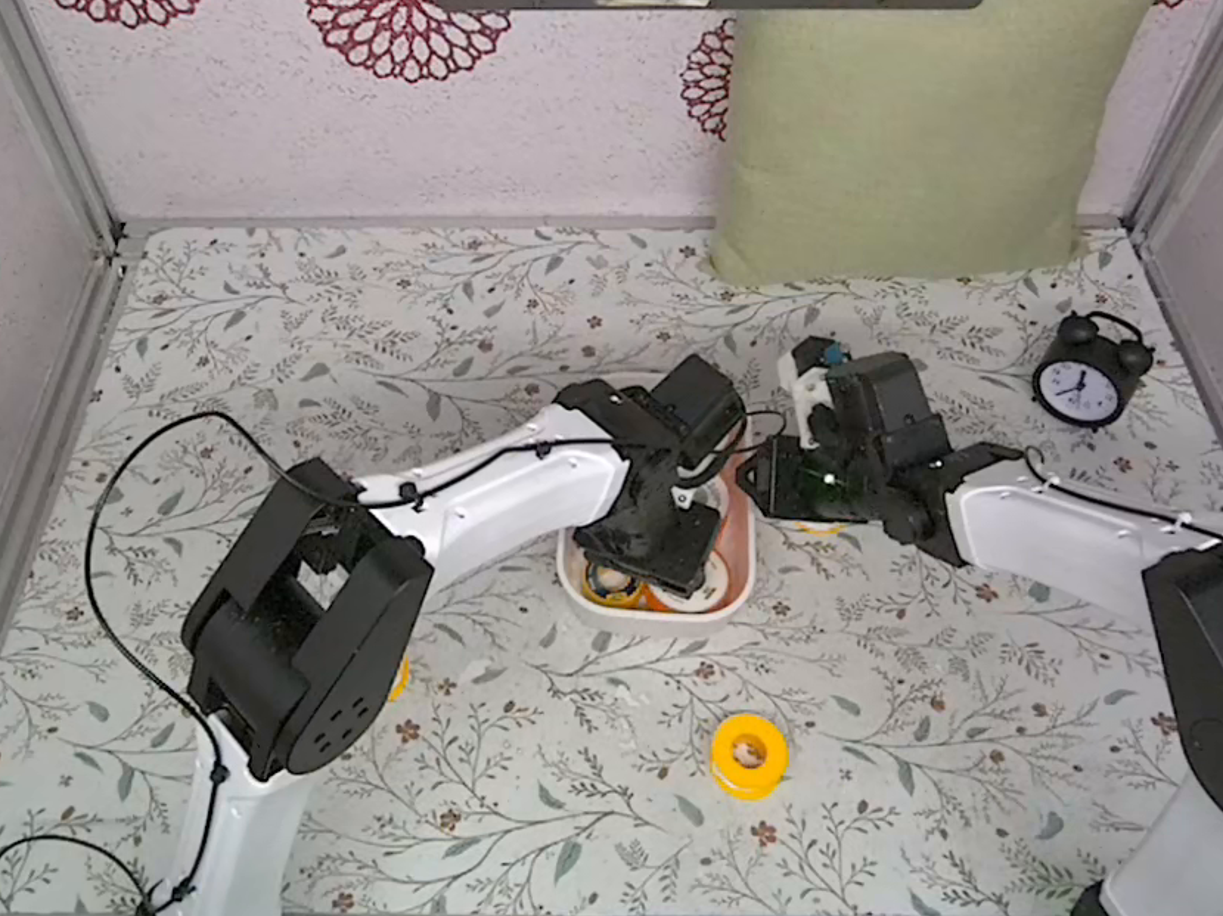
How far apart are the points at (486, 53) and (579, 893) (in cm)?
77.4
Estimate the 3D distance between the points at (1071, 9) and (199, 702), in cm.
89.0
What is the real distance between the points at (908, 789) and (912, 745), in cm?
3.7
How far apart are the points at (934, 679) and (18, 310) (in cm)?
93.5
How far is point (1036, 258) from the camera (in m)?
1.194
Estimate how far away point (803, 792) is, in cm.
85.2
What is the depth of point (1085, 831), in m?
0.835
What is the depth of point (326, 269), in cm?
120.5
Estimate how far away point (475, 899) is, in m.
0.806
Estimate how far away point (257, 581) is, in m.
0.534
